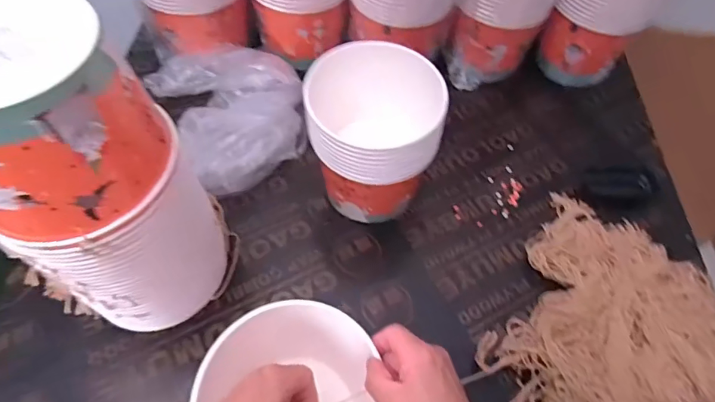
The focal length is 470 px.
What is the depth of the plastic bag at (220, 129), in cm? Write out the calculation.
Endpoints: (172, 56), (248, 190)
Real size ~ 22.8 cm
Size in the image = sqrt((248 - 172)**2 + (190 - 56)**2) = 154 px
Distance from the camera = focal length * real size / size in the image = 470 * 22.8 / 154 = 69.6 cm
